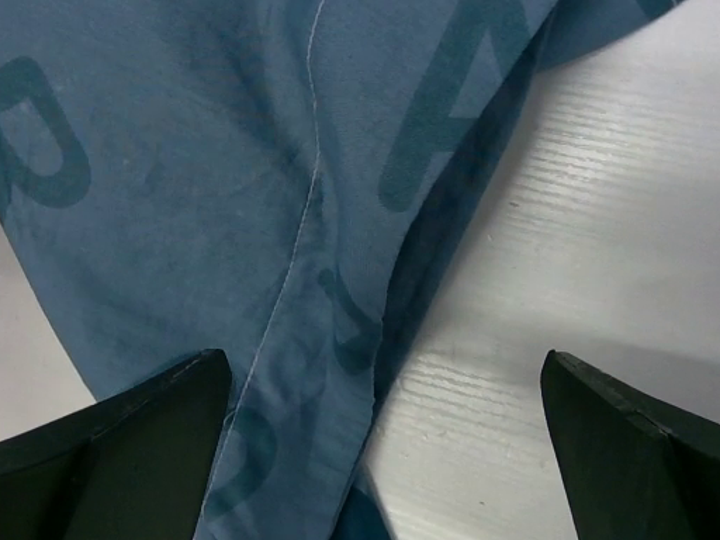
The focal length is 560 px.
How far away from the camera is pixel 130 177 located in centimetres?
17.8

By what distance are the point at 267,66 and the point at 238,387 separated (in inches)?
4.23

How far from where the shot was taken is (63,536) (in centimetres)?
7.6

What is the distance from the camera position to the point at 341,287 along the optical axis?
16.6cm

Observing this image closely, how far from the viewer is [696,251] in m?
0.160

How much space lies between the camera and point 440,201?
0.554 ft

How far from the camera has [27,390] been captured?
29.6cm

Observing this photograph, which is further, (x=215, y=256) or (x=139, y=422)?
(x=215, y=256)

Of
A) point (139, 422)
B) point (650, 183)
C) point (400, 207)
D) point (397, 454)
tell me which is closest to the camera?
point (139, 422)

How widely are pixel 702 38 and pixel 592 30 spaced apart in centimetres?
3.0

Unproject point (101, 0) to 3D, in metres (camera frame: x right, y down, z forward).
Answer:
(-0.072, -0.076, 0.159)

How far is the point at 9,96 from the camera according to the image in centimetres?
17.5

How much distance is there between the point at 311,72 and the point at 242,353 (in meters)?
0.098

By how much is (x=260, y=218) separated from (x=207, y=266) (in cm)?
2.6

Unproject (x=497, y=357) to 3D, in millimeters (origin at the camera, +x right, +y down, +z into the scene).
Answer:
(47, 30, 188)

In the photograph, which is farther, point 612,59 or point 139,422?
point 612,59

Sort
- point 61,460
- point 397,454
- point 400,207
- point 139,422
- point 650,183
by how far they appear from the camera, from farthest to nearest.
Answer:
point 397,454, point 650,183, point 400,207, point 139,422, point 61,460

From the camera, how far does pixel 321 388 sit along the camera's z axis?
0.202m

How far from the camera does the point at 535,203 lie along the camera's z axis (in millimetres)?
178

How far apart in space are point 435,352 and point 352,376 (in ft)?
0.104

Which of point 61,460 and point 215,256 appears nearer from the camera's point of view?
point 61,460

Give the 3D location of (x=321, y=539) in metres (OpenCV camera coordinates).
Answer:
(-0.014, 0.100, 0.204)

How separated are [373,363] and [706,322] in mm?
102
